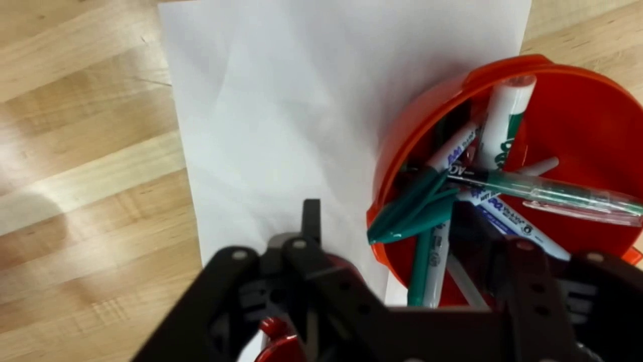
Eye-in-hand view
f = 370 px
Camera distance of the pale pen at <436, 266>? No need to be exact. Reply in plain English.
I'd estimate 18 cm.
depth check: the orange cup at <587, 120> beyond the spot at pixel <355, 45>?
No
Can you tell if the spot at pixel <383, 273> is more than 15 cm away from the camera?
Yes
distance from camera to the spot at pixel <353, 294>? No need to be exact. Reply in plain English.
It's 9 cm away.
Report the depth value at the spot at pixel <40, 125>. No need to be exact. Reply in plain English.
Close to 24 cm.
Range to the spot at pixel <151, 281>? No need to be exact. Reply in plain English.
Close to 29 cm.
